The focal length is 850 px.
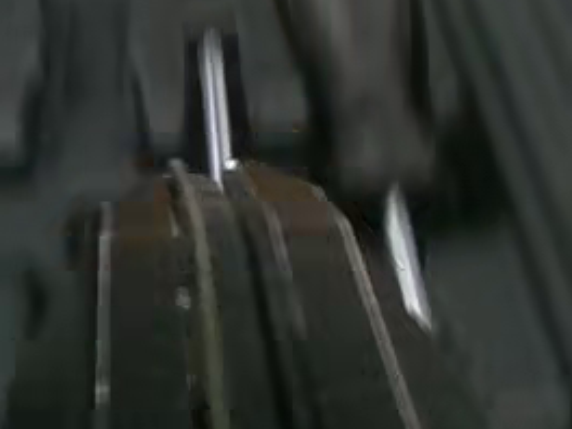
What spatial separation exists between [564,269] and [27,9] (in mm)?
114

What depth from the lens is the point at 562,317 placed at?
133 millimetres

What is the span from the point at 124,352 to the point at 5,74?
11.5cm

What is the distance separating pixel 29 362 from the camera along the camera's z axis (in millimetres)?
64

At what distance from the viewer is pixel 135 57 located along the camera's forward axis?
0.167 metres

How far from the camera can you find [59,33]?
173mm

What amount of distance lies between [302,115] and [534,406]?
64mm

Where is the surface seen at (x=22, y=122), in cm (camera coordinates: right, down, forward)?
(-5.1, -1.7, 15.8)

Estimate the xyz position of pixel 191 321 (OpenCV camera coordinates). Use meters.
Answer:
(-0.007, 0.008, 0.065)

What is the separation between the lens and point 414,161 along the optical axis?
0.153m

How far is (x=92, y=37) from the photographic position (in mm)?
173

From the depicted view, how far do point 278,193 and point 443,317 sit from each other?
64 millimetres

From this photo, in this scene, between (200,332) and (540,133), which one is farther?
(540,133)

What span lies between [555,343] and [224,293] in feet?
0.261

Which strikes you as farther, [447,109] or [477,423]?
[447,109]

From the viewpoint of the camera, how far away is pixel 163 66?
0.165 m

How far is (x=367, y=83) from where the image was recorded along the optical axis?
162 millimetres

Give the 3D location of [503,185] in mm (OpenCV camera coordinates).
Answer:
(35, -5, 147)

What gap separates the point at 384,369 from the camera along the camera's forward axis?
0.065m

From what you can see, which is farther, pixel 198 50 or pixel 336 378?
pixel 198 50
